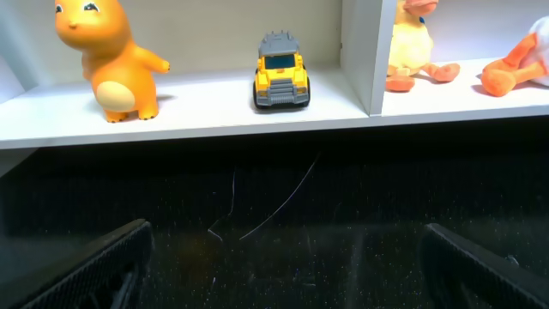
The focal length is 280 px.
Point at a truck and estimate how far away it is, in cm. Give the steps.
Location: (280, 82)
Edge pixels: (256, 71), (304, 68)
Apparent span = √((304 - 256)² + (71 - 68)²) = 48 px
Physical span ≈ 5.3 cm
Distance = focal length × physical span / apparent span = 280 × 5.3 / 48 = 30.9 cm
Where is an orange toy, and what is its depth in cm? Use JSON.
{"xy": [92, 24], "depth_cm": 25.0}
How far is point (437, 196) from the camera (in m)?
0.320
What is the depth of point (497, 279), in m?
0.063
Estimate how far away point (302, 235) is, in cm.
29.0
